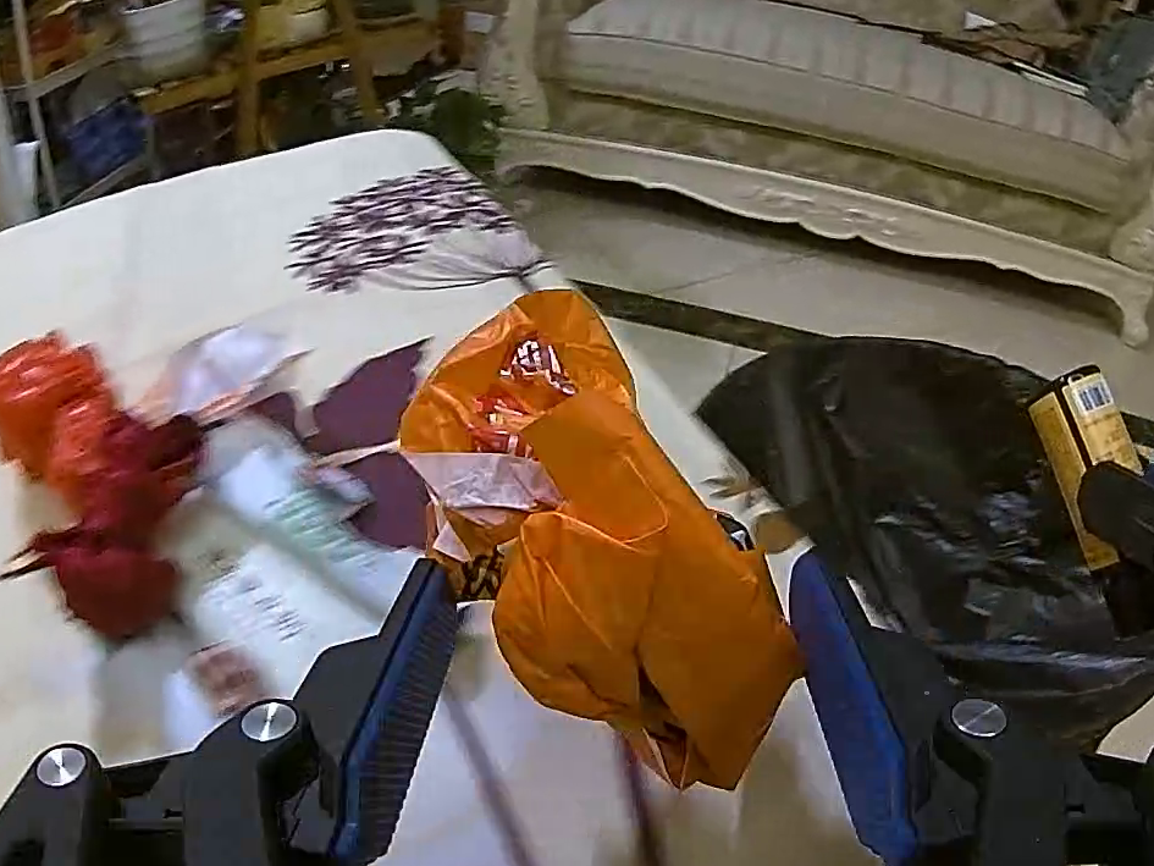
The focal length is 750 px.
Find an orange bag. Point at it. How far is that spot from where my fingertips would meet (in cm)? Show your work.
Where the fingertips would meet: at (619, 584), depth ≈ 13.1 cm
Orange bag: at (635, 623), depth ≈ 10.0 cm
Ahead = object depth - fingertip depth = 10.0 - 13.1 = -3.1 cm
Right of the fingertips ≈ 0.2 cm
Down from the fingertips ≈ -0.2 cm
Distance = sqrt(ahead^2 + right^2 + down^2) = sqrt((-3.1)^2 + 0.2^2 + (-0.2)^2) = 3.1 cm
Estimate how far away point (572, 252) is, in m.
1.559
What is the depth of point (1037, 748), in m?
0.068
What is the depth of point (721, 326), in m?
1.393
